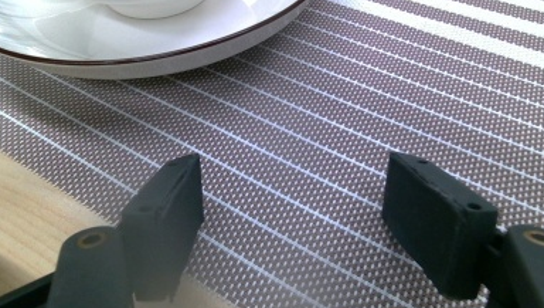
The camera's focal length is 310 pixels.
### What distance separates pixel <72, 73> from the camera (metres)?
0.107 metres

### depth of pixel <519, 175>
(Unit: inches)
4.5 inches

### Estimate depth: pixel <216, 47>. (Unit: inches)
4.2 inches

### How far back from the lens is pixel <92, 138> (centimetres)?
12.3 centimetres

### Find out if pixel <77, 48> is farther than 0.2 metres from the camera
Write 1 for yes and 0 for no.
0

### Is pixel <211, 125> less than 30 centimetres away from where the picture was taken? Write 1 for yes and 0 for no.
1

